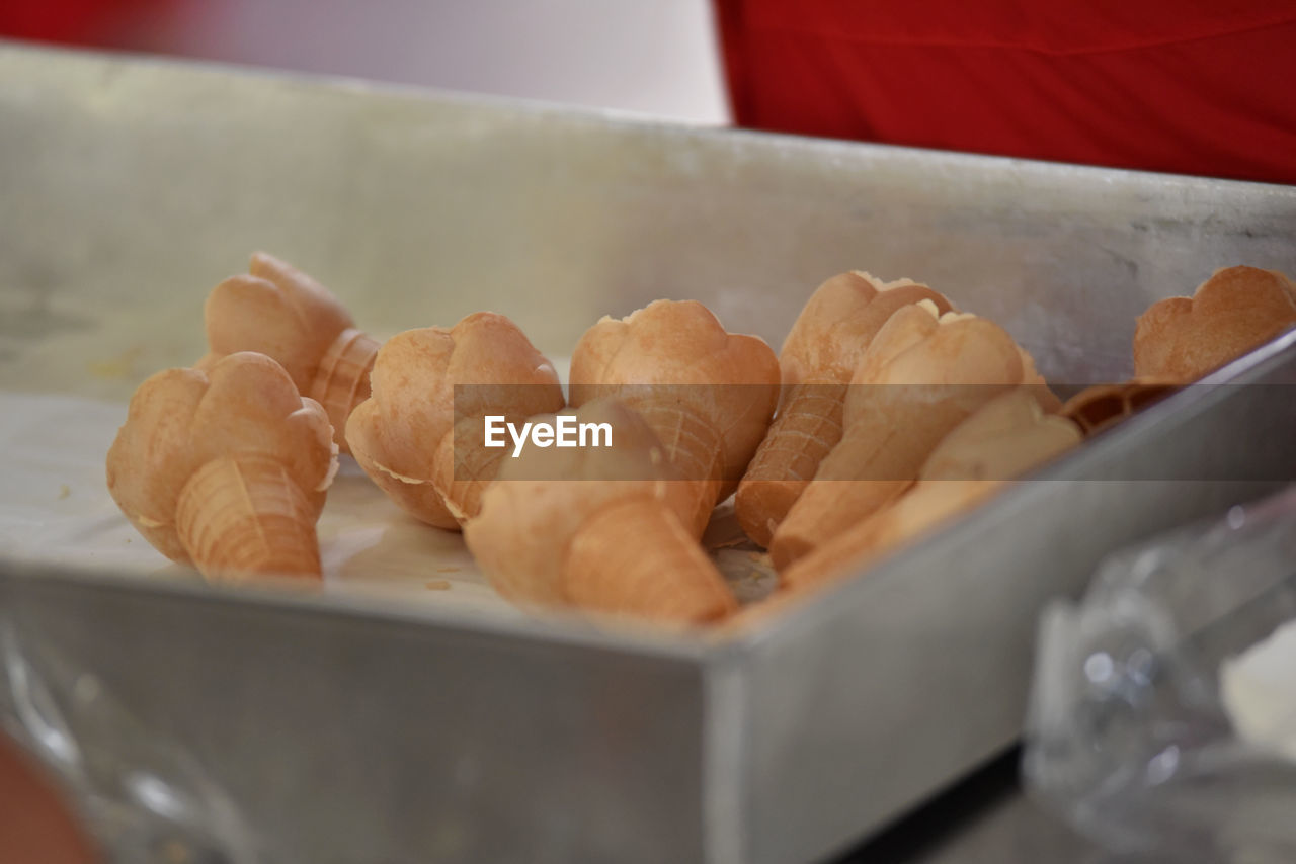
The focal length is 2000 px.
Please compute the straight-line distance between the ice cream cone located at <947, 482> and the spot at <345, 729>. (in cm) 19.4 centimeters
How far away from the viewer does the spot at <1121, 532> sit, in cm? 56.5 centimeters
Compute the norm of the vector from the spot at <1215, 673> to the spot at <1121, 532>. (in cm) 5.2 centimeters
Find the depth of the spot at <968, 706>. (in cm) 53.3 centimeters
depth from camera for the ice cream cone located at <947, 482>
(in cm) 58.9 centimeters
